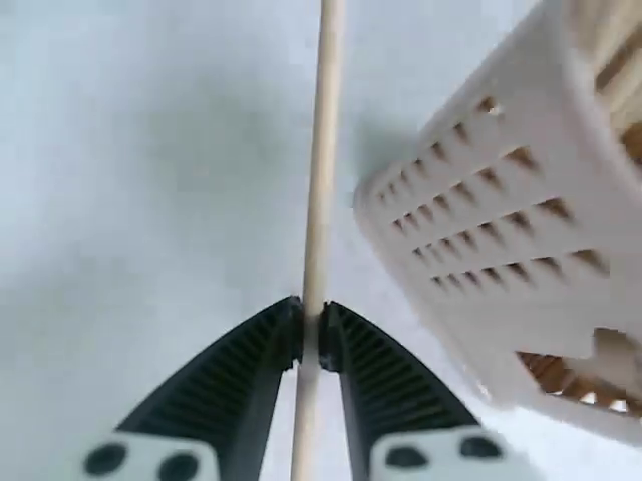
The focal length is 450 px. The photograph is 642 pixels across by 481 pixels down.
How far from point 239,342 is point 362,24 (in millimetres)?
207

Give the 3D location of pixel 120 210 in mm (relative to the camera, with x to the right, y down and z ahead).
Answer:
(-101, -14, 219)

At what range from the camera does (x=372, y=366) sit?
10.3cm

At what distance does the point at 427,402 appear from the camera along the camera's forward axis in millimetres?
91

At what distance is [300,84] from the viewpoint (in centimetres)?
24.3

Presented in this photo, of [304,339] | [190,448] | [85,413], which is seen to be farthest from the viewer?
[85,413]

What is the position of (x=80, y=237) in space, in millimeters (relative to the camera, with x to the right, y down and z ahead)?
(-118, -1, 214)

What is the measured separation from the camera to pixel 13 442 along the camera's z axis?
0.196m

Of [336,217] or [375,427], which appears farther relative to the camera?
[336,217]

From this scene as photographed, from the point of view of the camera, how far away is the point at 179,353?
0.711 feet

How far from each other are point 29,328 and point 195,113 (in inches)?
4.99

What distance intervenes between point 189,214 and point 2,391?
0.366 feet

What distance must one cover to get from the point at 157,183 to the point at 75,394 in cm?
10.4

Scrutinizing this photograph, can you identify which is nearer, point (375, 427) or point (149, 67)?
point (375, 427)

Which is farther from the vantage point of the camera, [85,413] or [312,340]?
[85,413]

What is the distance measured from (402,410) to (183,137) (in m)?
0.186

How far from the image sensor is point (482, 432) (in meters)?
0.081

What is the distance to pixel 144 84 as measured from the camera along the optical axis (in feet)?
0.744

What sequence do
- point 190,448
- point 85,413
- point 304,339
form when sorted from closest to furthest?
1. point 190,448
2. point 304,339
3. point 85,413

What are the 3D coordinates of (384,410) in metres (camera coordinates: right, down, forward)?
(0.011, 0.033, 0.089)

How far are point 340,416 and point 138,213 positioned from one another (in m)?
0.139

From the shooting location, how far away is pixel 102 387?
0.683 feet

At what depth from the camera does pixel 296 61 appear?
0.244 meters
